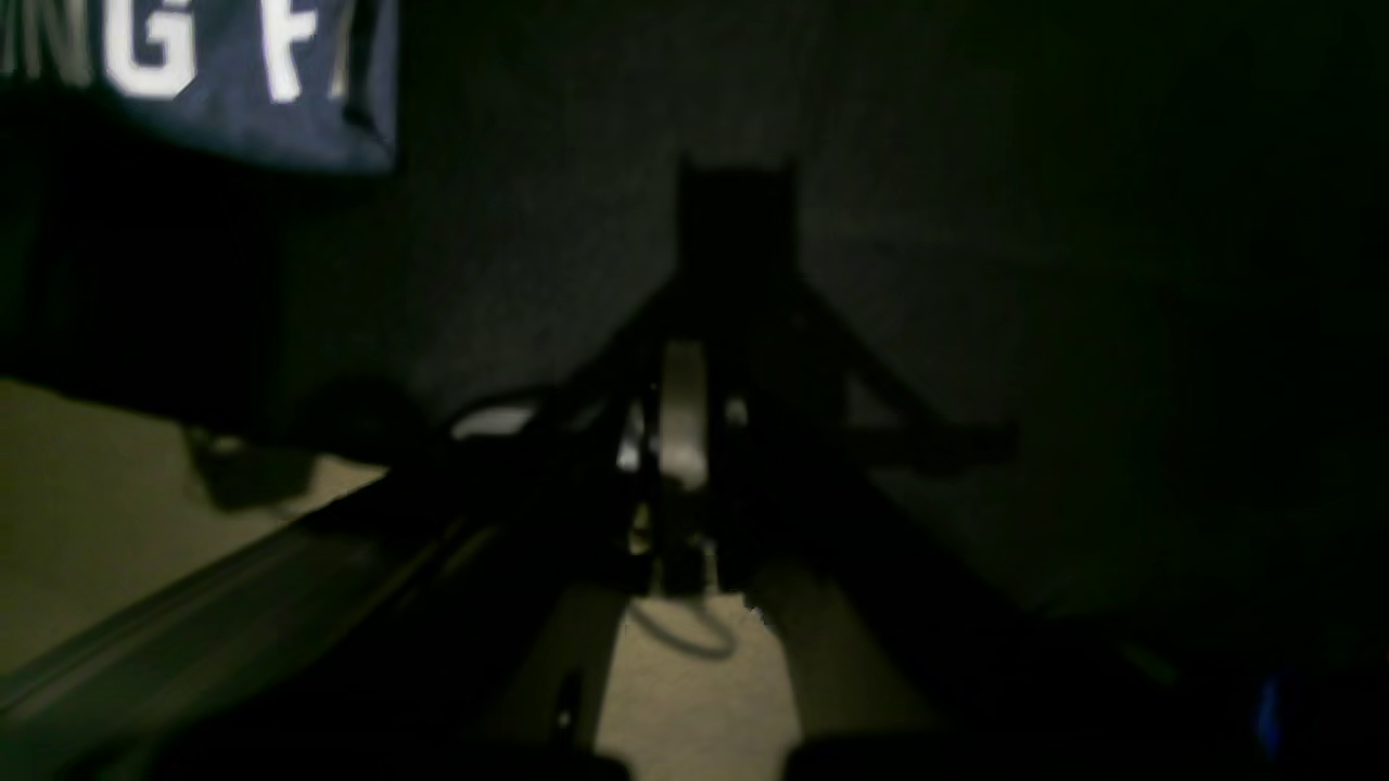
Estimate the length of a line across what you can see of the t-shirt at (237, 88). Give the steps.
Actual size ≈ 10.2 cm
Endpoints: (64, 88), (397, 88)
Size in the image = 397 - 64 = 333 px
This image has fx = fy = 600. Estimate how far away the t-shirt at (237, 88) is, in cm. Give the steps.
Distance from the camera = focal length · actual size / size in the image = 600 · 10.2 / 333 = 18.4 cm
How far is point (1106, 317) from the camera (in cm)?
17.6
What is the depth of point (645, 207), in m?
0.175
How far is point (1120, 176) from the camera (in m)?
0.170
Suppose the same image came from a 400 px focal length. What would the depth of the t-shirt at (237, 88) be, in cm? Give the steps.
Distance from the camera = focal length · actual size / size in the image = 400 · 10.2 / 333 = 12.3 cm
